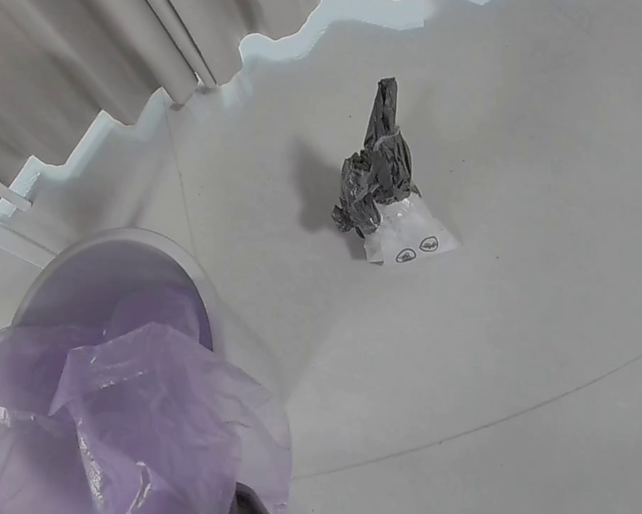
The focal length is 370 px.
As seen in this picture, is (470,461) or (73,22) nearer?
(470,461)

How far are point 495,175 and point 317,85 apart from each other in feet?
1.070

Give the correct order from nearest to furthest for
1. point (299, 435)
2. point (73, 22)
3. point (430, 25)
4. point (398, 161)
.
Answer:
point (398, 161) → point (299, 435) → point (73, 22) → point (430, 25)

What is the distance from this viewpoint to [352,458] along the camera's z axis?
39.0 cm

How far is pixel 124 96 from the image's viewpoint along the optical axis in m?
0.608

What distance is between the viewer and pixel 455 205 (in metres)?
0.495

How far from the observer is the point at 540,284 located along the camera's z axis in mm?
438

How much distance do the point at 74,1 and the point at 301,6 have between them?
1.322 feet

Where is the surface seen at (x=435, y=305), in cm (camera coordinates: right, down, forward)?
(13.8, 5.6, 44.8)

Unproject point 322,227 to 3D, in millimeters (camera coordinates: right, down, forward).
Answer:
(2, -41, 514)

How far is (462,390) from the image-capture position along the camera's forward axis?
0.405 metres

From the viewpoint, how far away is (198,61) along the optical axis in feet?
1.930

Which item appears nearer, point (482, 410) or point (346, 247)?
point (482, 410)

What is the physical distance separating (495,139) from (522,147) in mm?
40

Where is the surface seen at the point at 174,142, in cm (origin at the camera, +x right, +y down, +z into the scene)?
(-26.2, -22.1, 63.8)

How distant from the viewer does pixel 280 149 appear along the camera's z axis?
58.3cm

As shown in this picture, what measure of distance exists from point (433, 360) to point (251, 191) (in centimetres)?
34.9

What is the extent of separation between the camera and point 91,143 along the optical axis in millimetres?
698

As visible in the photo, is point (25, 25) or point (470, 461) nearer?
point (470, 461)

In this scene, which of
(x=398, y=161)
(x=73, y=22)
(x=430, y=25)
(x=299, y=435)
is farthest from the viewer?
(x=430, y=25)

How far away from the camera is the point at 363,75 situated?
0.618 metres

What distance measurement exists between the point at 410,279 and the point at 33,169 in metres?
0.870

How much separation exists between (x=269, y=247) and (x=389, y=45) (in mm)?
438
